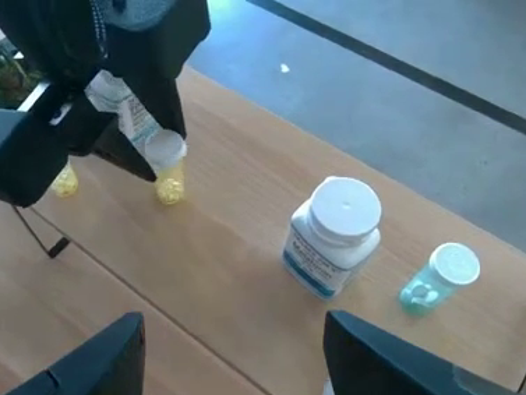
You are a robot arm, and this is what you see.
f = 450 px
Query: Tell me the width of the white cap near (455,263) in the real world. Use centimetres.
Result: 2.7
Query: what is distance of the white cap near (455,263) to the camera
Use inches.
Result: 10.2
